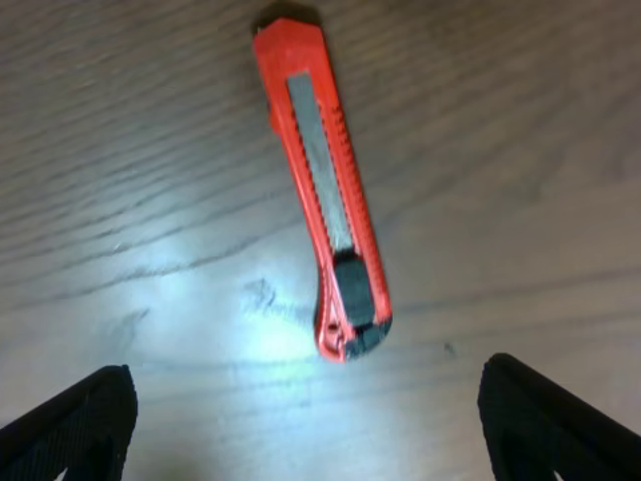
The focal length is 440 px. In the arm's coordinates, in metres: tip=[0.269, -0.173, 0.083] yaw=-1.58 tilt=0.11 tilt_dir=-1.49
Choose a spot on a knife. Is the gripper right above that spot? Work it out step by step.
Knife: pixel (323, 201)
Where the gripper would land: (275, 228)
Gap right in the picture ≈ 0.019 m
Gap up in the picture ≈ 0.014 m
Picture right, in the arm's axes = (cos(yaw), sin(yaw)) = (cos(-1.58), sin(-1.58)) = (-0.009, -1.000)
Picture up, in the arm's axes = (-sin(yaw), cos(yaw)) = (1.000, -0.009)
Move = gap right · picture right + gap up · picture up = 0.019 · (-0.009, -1.000) + 0.014 · (1.000, -0.009) = (0.014, -0.019) m
New position = tip + move = (0.269, -0.173) + (0.014, -0.019) = (0.283, -0.192) m
Length of the move = √(0.014² + (-0.019)²) = 0.024 m
Lined up (within 0.02 m)? 0.024 ≥ 0.02, so no
